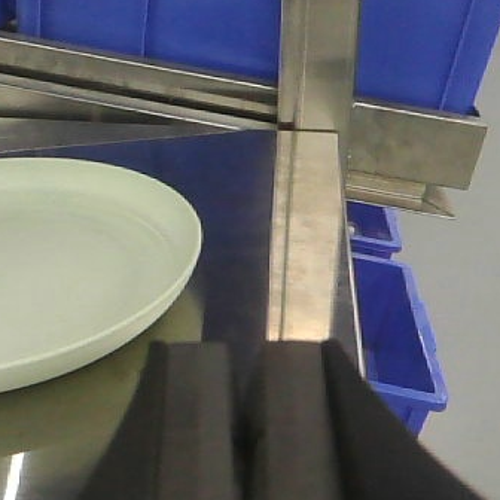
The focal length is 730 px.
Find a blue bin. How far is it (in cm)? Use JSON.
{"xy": [402, 369], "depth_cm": 118.1}
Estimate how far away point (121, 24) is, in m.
0.665
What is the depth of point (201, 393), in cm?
9.7
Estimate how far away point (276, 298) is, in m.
0.396
